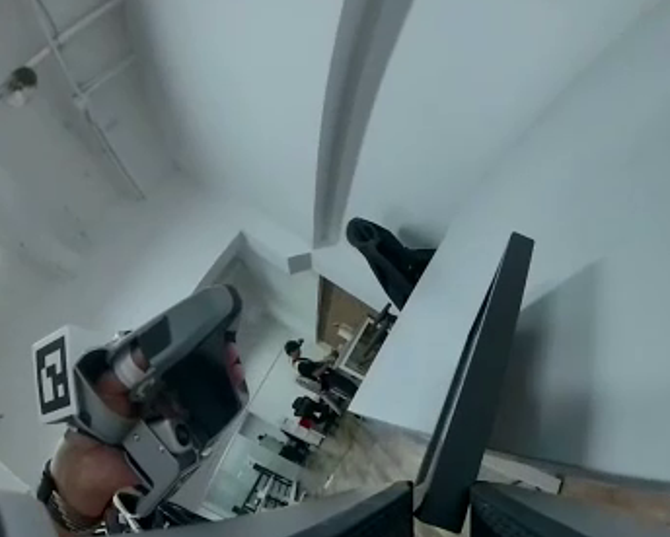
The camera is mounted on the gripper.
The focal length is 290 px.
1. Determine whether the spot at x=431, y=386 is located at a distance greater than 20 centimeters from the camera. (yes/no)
yes
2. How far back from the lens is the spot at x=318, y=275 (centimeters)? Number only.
362.4
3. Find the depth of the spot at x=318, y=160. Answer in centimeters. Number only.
173.1
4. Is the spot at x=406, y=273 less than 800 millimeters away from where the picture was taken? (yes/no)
no
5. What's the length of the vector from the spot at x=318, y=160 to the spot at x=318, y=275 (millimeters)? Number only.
2014
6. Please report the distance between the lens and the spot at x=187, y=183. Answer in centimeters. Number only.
313.7
